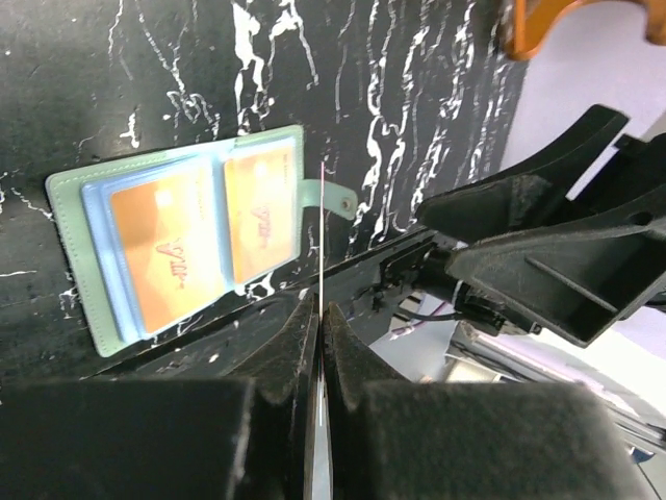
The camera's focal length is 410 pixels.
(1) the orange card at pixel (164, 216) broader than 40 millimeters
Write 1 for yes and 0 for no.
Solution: 1
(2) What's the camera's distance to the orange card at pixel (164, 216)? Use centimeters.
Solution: 21.6
